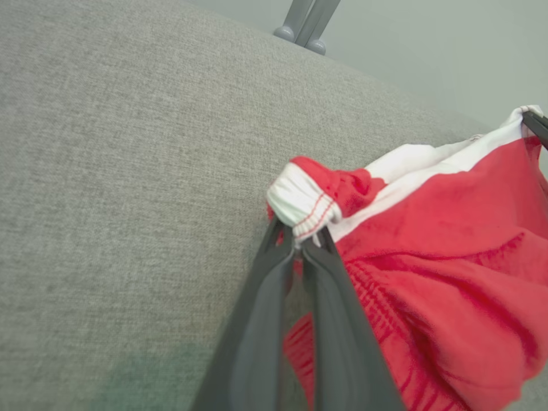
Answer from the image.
deeper of point [84, 229] and point [347, 19]: point [347, 19]
camera range to point [21, 61]: 13 cm
distance from point [96, 353] to point [471, 27]: 72 cm
distance camera to point [9, 268]: 9 cm
foreground pick, point [182, 295] vs point [471, 27]: point [182, 295]
viewer distance to point [96, 353]: 9 cm
